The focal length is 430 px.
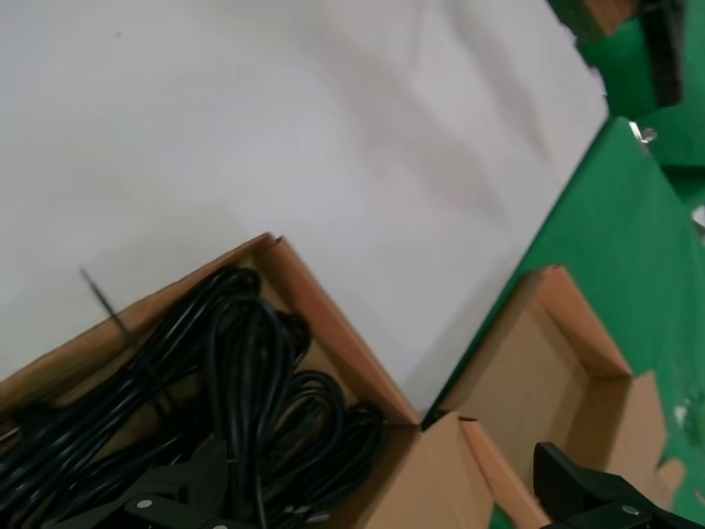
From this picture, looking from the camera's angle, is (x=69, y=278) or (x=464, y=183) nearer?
(x=69, y=278)

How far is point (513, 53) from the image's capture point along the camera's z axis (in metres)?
0.657

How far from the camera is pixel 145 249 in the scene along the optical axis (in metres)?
0.299

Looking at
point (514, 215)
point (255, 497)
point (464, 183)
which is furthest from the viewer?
point (514, 215)

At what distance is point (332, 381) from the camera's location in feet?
1.118

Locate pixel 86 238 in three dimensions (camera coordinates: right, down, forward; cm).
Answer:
(-17.5, -1.9, 28.0)

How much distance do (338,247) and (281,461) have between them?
0.182 metres

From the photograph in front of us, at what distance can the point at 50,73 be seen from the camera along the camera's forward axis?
29.0cm

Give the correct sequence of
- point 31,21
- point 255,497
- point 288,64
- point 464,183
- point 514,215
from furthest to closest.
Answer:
point 514,215, point 464,183, point 288,64, point 31,21, point 255,497

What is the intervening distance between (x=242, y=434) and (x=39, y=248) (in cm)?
17.0

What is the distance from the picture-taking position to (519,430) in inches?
18.58

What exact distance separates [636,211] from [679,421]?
14.03 inches

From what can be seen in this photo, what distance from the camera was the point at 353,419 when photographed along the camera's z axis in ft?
1.107

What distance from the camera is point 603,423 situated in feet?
1.648

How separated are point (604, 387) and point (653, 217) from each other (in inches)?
16.87

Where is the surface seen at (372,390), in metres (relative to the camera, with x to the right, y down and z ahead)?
(0.014, 0.097, 0.339)

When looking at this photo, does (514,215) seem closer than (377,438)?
No

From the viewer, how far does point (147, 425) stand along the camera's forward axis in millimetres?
273

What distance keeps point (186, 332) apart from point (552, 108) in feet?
2.170

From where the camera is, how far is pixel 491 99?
1.939 feet

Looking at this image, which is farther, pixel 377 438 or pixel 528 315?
pixel 528 315

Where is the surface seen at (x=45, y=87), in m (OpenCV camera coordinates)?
(-0.207, -0.121, 0.286)

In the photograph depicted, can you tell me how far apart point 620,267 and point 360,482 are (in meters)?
0.586
